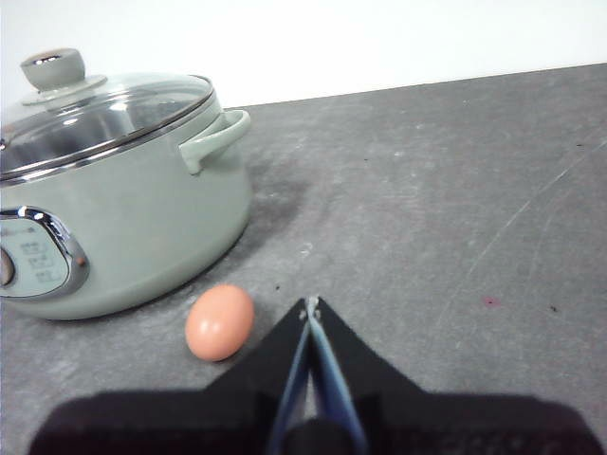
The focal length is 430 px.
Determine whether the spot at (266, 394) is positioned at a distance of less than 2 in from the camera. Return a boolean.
false

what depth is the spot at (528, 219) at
14.0 in

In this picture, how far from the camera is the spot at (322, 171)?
20.4 in

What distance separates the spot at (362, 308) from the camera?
12.1 in

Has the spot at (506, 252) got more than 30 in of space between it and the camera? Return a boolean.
false

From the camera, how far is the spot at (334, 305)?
12.4 in

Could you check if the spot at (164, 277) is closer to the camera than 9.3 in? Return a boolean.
false

